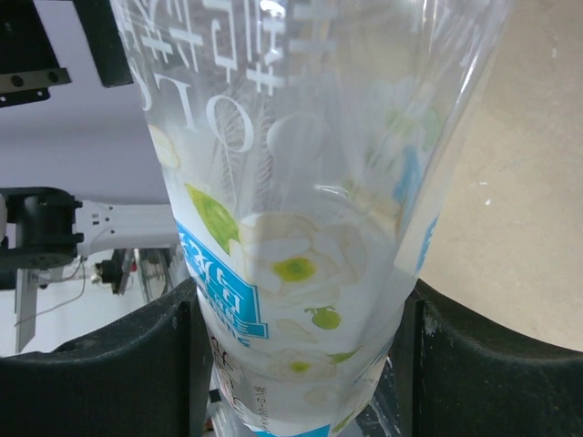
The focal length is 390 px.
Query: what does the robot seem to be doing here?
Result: gripping and lifting an item
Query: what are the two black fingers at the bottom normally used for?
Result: grasping and holding objects
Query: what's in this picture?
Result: a robot gripper's black fingers are holding a shiny white plastic package with flower prints and a blue label, above a beige surface with some robot equipment off to the left.
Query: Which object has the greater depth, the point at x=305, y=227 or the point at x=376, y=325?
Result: point at x=376, y=325
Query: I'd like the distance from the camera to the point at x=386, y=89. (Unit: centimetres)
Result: 6.5
